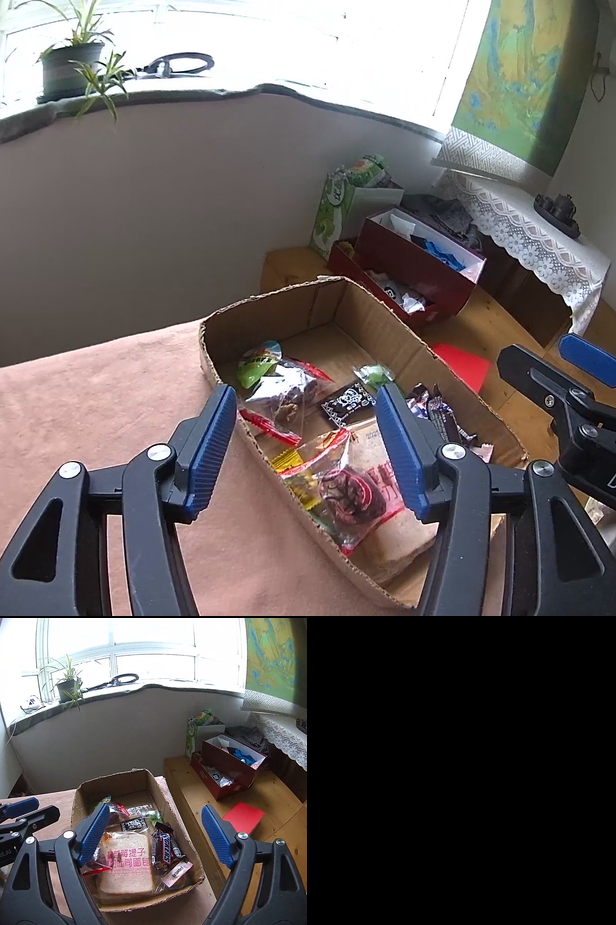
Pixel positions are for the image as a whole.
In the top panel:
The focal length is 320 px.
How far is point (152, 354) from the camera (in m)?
0.277
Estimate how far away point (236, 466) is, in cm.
22.3
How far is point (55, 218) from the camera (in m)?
0.483
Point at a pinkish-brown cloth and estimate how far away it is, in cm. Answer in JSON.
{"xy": [53, 420], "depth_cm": 19.9}
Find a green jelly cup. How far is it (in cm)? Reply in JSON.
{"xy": [258, 365], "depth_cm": 26.3}
